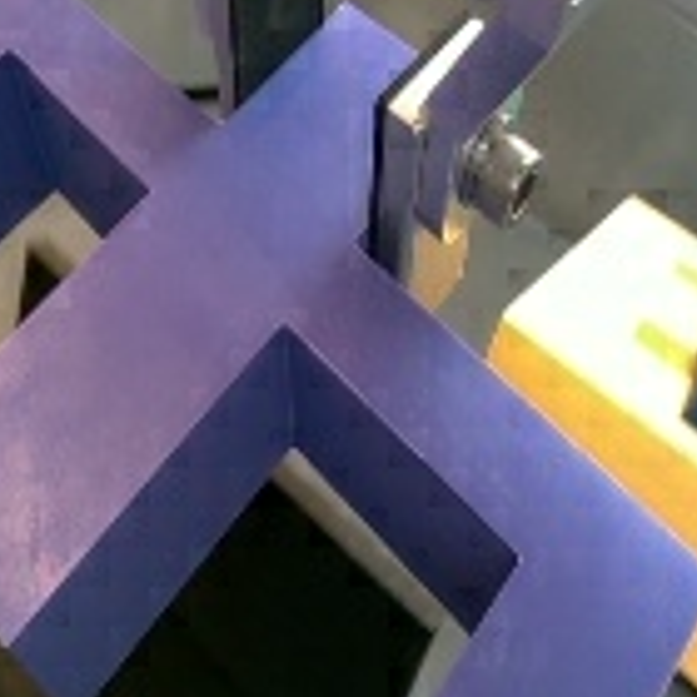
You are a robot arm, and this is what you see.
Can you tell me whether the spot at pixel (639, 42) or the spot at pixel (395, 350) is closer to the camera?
spot at pixel (395, 350)
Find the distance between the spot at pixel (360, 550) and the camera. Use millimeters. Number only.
157
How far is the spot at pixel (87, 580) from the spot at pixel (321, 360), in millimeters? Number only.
40
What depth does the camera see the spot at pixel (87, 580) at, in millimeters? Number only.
101
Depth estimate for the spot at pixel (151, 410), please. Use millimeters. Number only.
108
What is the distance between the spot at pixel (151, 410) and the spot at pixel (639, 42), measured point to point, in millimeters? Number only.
482
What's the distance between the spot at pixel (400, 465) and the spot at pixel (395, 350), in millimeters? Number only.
12
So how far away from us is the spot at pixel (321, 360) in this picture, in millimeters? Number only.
113
